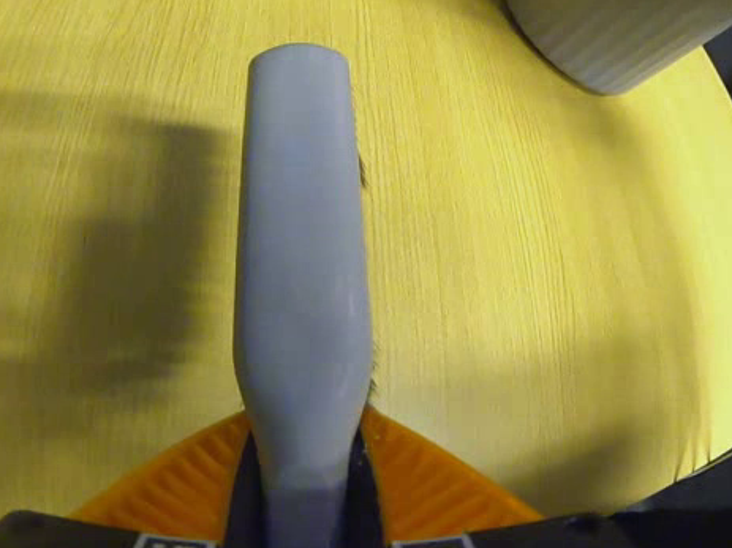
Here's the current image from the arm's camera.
Query: am i right that the broom at (298,237) is further from camera than the surface at (411,174)
Yes or no?
Result: no
Query: Say the depth of the surface at (388,78).
Result: 12.6in
Query: Compared with the surface at (95,381), is the surface at (584,67) farther from the camera? Yes or no?
Result: yes
Query: The surface at (660,120) vs the surface at (679,297): how much deeper into the scene is the first?
Result: 2.7in
Query: Can you measure the broom at (298,237) to the surface at (411,174)?
Result: 7.6in
